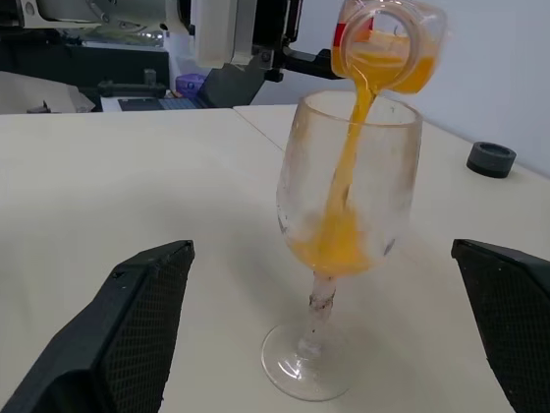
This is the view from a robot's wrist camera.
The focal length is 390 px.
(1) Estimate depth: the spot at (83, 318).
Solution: 6.4cm.
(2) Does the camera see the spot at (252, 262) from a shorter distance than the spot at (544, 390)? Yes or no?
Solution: No.
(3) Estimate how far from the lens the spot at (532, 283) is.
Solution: 7.0cm.
